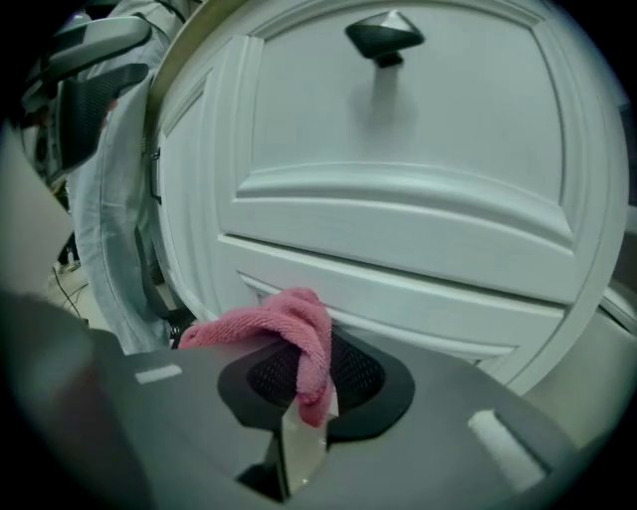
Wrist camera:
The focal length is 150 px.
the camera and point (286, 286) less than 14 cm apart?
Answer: yes
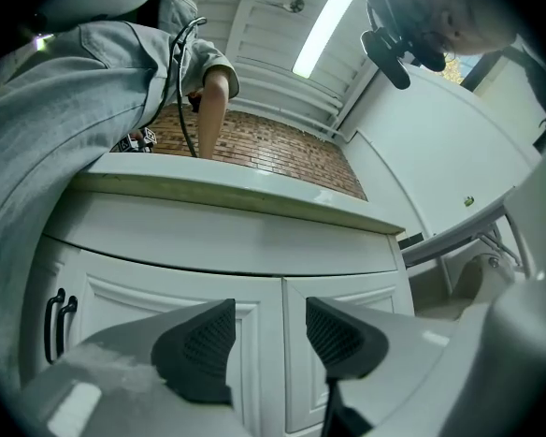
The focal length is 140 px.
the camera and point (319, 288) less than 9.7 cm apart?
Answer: no
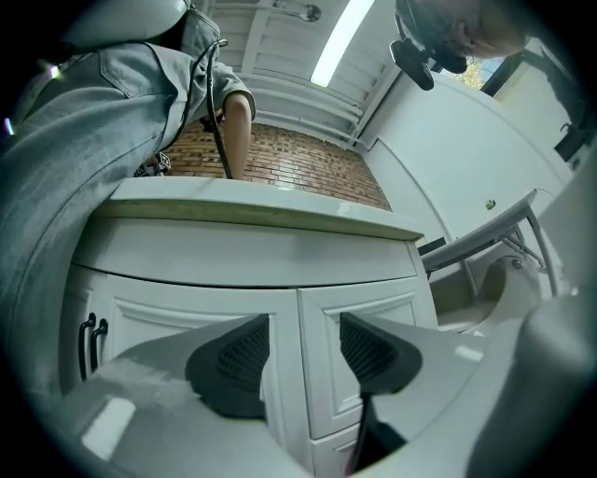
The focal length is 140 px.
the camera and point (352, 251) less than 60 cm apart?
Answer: yes
